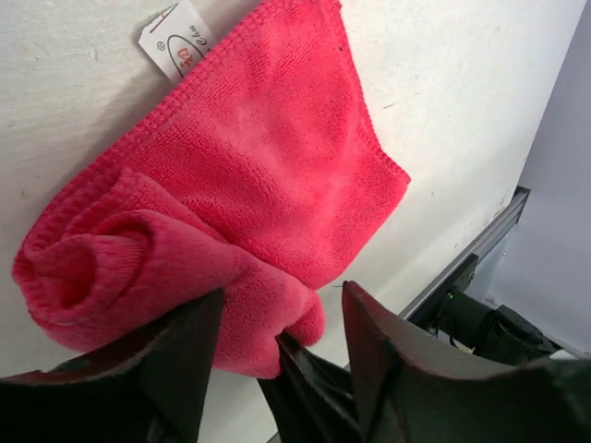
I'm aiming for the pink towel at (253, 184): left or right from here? Left.
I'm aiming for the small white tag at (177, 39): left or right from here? Left.
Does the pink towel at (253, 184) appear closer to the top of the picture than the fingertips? Yes.
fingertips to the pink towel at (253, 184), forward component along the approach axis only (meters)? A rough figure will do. 0.04 m.
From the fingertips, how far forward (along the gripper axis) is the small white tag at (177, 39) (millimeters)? 53 mm.
